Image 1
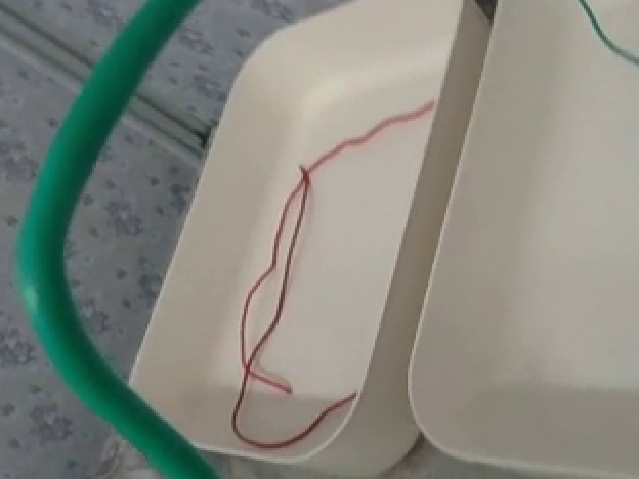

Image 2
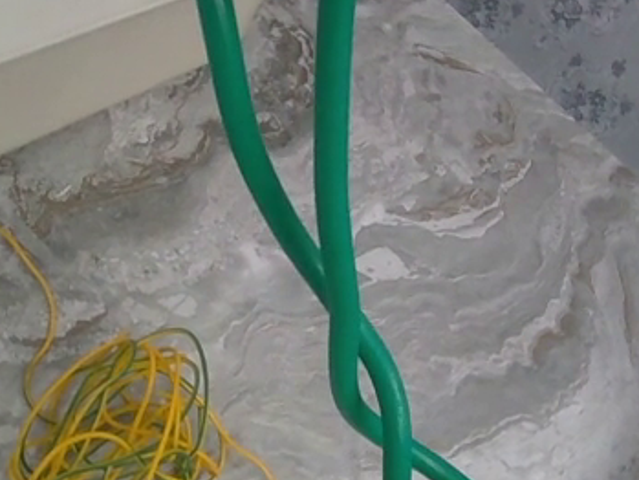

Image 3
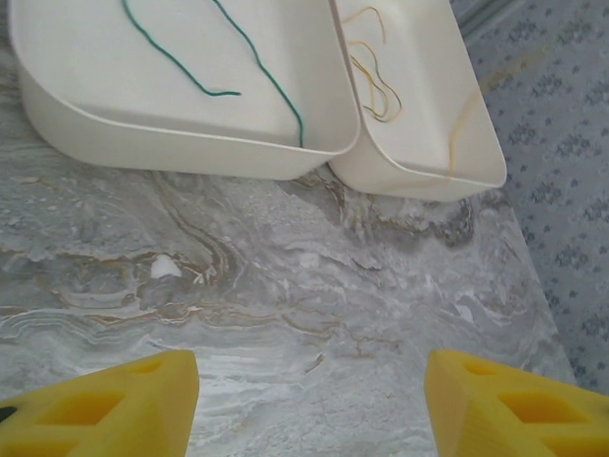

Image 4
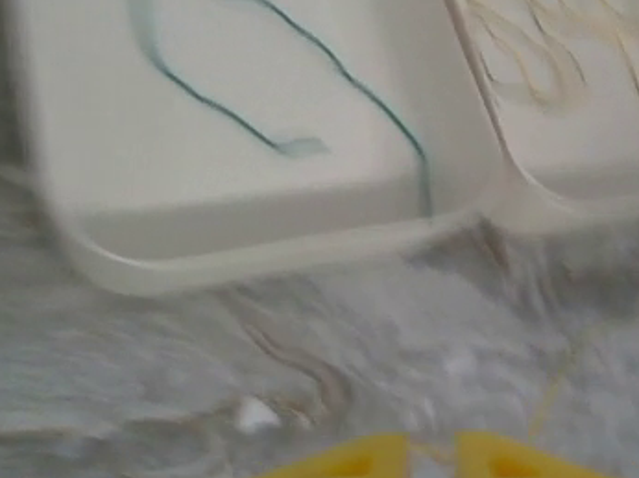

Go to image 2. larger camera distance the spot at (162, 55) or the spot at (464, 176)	spot at (464, 176)
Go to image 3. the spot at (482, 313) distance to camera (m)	0.495
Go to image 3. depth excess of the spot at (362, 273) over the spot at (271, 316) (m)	0.076
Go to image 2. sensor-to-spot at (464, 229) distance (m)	0.418
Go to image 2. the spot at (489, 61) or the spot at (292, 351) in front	spot at (292, 351)
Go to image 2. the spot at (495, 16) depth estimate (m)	0.596
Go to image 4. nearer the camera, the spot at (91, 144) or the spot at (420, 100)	spot at (91, 144)
